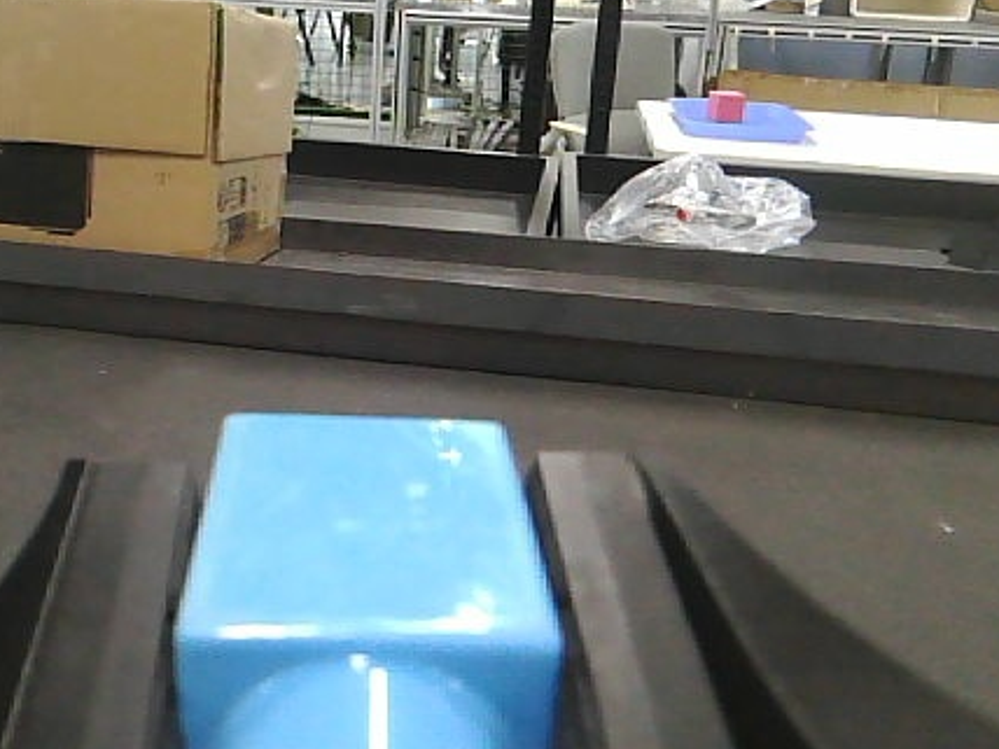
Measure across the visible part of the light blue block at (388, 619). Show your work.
Real size ≈ 2.9 cm
Endpoints: (176, 619), (561, 619)
Size in the image = 561 − 176 = 385 px
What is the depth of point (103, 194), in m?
0.987
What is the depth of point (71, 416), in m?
0.844
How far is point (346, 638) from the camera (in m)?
0.085
